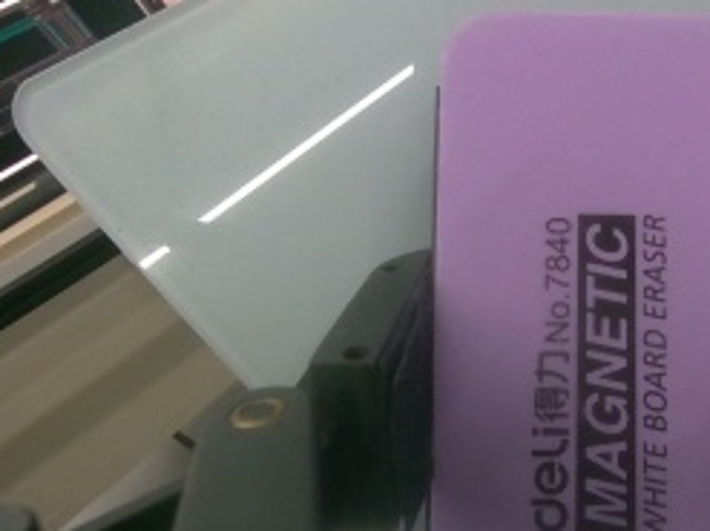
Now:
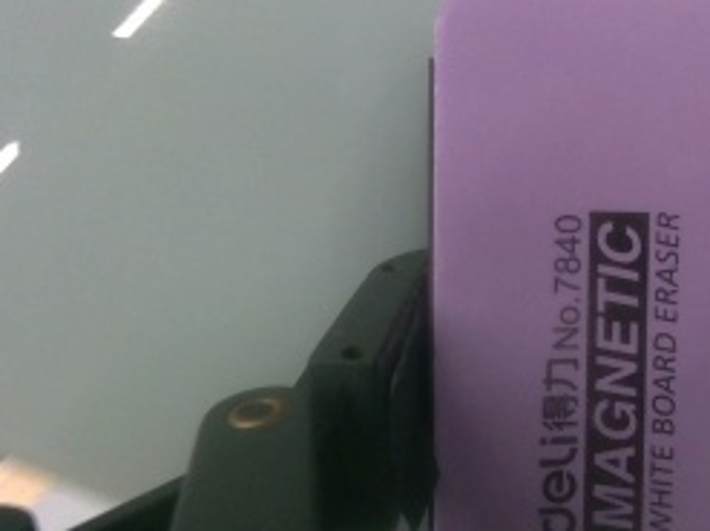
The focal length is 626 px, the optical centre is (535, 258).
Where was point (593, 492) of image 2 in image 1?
moved
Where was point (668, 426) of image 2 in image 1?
moved
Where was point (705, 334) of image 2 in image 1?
moved
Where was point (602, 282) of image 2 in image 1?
moved
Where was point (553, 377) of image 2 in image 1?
moved
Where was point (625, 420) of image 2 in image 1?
moved
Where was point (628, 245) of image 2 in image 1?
moved
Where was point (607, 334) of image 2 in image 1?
moved
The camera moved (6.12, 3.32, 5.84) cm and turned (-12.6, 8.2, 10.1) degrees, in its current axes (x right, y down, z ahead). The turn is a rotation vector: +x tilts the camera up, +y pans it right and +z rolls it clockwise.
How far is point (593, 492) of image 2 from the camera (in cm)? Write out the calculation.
Same point in image 1: it moved, so can't triangulate
Depth by eye ≈ 8.3 cm
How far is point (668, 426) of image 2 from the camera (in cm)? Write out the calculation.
Same point in image 1: it moved, so can't triangulate
Depth by eye ≈ 8.5 cm
